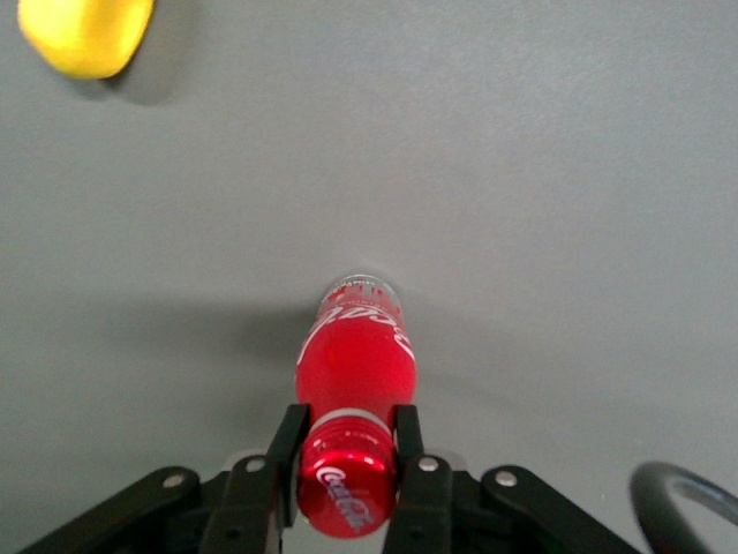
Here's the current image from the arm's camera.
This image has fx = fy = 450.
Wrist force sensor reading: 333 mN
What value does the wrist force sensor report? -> 333 mN
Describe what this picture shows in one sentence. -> A black gripper has its fingers on either side of a red Coca-Cola bottle over a plain grey surface, with a yellow object partly visible in the top left corner and a dark cable at the lower right.
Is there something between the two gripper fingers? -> Yes, there is
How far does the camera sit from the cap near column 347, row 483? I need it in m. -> 0.11
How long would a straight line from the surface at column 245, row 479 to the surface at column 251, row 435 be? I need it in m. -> 0.23
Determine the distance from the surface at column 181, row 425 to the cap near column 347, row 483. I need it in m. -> 0.24
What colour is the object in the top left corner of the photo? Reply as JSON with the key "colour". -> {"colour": "yellow"}
